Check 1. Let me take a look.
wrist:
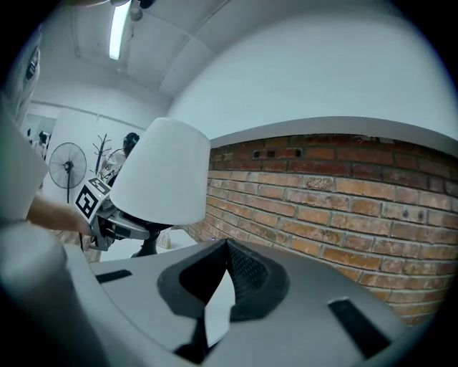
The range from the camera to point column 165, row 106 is 205.9 centimetres.
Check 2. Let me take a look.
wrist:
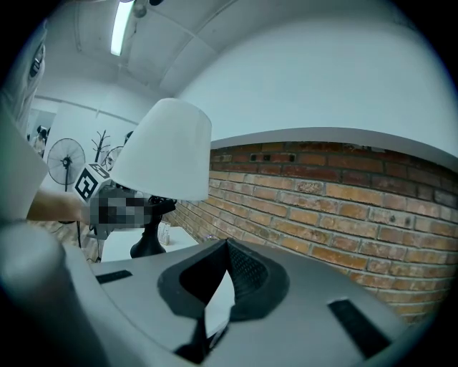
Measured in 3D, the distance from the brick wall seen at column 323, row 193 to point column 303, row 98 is 35.1 centimetres.
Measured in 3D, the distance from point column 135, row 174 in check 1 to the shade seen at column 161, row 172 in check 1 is 4.3 centimetres.
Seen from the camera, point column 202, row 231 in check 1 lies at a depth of 71.6 centimetres.
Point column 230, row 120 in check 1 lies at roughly 47.9 centimetres from the camera.
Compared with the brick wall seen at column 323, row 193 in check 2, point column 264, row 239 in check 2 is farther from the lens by 11.8 centimetres.
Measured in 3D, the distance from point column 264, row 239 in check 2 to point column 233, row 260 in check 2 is 42.5 centimetres.
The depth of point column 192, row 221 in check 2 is 83.0 centimetres.
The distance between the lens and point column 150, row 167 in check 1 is 14.1 centimetres.
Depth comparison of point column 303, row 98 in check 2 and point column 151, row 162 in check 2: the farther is point column 303, row 98 in check 2.
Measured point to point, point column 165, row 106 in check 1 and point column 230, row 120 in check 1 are 271.6 centimetres apart.
